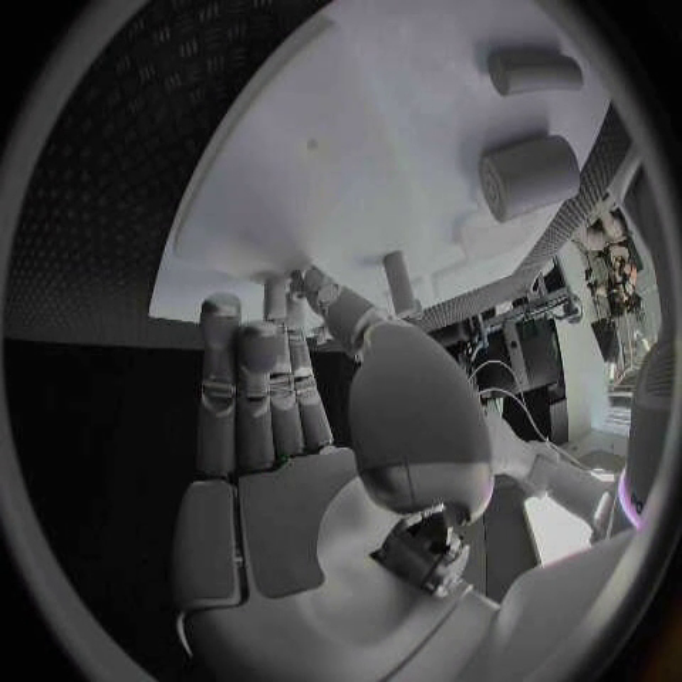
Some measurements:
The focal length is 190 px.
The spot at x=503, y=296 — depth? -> 17.0 in
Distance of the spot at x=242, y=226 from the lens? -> 3.1 in
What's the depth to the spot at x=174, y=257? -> 3.5 in
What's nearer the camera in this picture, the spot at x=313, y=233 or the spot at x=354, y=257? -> the spot at x=313, y=233
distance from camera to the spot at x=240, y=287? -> 5.7 in
